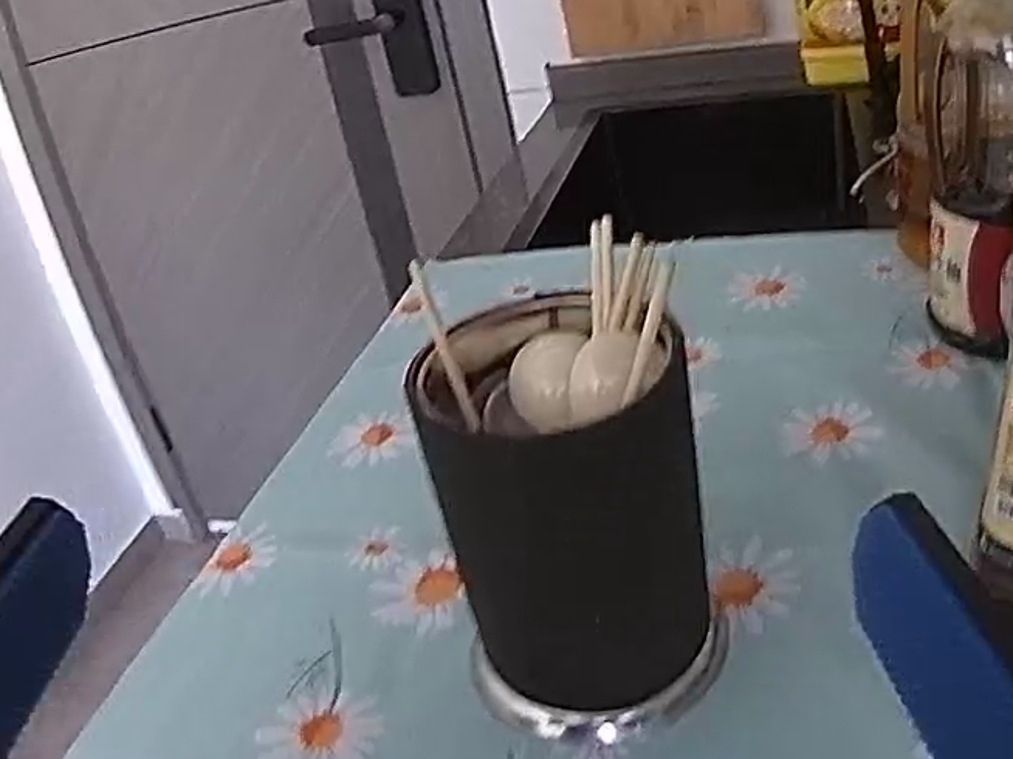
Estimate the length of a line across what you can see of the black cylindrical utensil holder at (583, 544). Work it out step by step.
Real size ~ 9.7 cm
Edge pixels: (443, 520), (698, 491)
Size in pixels = sqrt((698 - 443)**2 + (520 - 491)**2) = 257 px
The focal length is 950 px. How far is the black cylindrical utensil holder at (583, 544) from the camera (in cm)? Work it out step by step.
Distance from the camera = focal length * real size / size in pixels = 950 * 9.7 / 257 = 35.9 cm
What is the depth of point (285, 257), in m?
1.57
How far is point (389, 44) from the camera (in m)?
1.33
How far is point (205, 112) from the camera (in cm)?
148.5
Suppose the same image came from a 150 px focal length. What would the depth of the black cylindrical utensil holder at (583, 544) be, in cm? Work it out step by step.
Distance from the camera = focal length * real size / size in pixels = 150 * 9.7 / 257 = 5.7 cm
